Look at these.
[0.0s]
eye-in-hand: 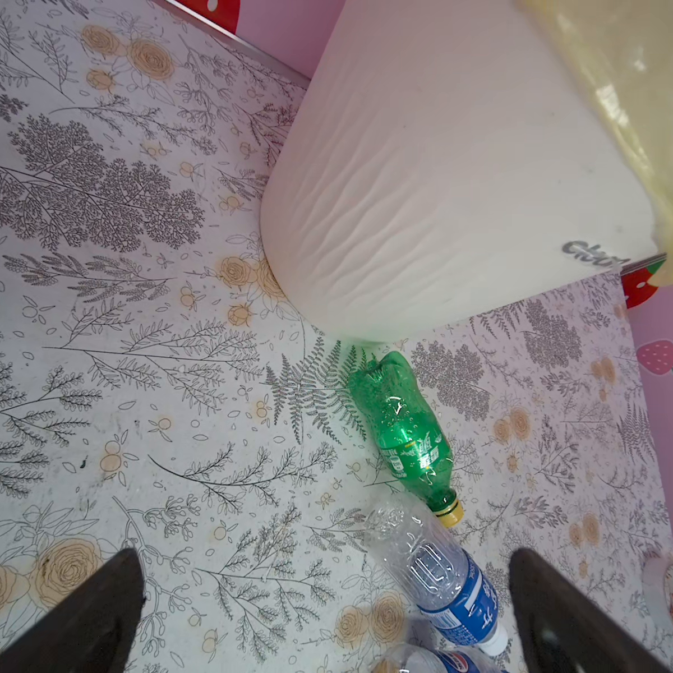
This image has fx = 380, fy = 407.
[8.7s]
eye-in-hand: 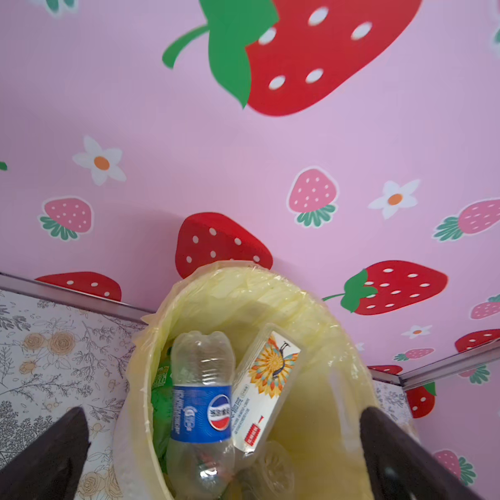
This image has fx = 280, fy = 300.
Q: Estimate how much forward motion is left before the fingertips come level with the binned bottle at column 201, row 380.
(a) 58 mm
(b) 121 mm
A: b
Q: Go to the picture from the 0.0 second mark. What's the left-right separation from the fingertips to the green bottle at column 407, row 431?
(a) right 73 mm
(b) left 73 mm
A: a
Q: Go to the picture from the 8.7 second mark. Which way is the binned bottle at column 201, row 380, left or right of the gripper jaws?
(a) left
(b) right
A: a
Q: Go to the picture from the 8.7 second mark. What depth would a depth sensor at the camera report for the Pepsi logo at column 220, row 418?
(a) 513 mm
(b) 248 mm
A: b
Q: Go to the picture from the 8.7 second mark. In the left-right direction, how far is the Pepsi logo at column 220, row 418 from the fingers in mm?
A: left 4 mm
